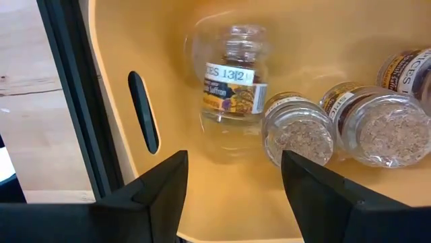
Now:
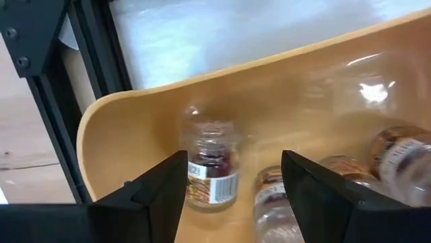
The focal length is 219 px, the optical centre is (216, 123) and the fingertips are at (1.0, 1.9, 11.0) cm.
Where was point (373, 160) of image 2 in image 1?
[391, 76]
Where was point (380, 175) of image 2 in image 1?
[397, 88]
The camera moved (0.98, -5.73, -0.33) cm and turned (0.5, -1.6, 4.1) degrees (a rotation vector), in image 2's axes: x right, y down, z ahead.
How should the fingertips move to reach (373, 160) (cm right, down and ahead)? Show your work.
Same point in image 1: (391, 76)
Lens distortion: small
Without the rotation = (391, 76) rotated by (-0.5, 1.6, -4.1) degrees = (397, 64)
Disparity in y = 64 - 160 = -96 px
Pixels from centre = 64 - 123 = -59 px
Depth = (focal length · move down - pixels from centre · move ahead) / disparity = (219 · (-5.73) - (-59) · (-0.33)) / (-96) = (-1254.87 - 19.47) / (-96) = -1274.34 / (-96) = 13.3 cm
Right of the camera ≈ 9.7 cm
Down from the camera ≈ 2.3 cm
Offset = (right, down, depth) - fingertips = (9.7, 2.3, 13.3) - (1.0, 1.9, 11.0) = (8.7, 0.4, 2.3) cm
Between the fingers? no
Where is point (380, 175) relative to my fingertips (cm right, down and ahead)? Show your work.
Same point in image 1: (397, 88)
Lens distortion: small
Without the rotation = (397, 88) rotated by (-0.5, 1.6, -4.1) degrees = (404, 76)
Disparity in y = 76 - 175 = -99 px
Pixels from centre = 76 - 123 = -47 px
Depth = (focal length · move down - pixels from centre · move ahead) / disparity = (219 · (-5.73) - (-47) · (-0.33)) / (-99) = (-1254.87 - 15.51) / (-99) = -1270.38 / (-99) = 12.8 cm
Right of the camera = (x - centre x) · depth / focal length = (380 - 216) · 12.8 / 219 = 9.6 cm
Down from the camera = (y - centre y) · depth / focal length = (175 - 123) · 12.8 / 219 = 3.0 cm
Offset = (right, down, depth) - fingertips = (9.6, 3.0, 12.8) - (1.0, 1.9, 11.0) = (8.6, 1.1, 1.8) cm
Between the fingers? no
